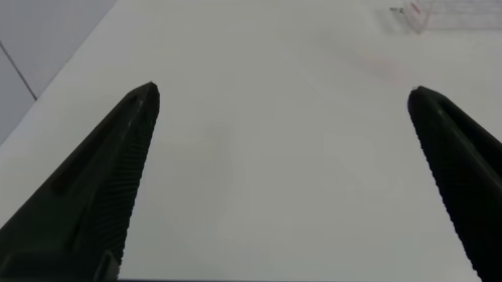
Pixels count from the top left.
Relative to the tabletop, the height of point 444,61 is 0.0 centimetres.
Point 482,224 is 16.1 centimetres above the tabletop.
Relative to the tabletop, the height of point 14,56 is 5.6 centimetres.
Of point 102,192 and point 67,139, point 102,192 is higher.
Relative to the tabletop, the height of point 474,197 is 16.4 centimetres.
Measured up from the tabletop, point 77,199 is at 17.6 centimetres.
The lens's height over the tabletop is 23.7 centimetres.
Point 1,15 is 9.4 centimetres above the tabletop.
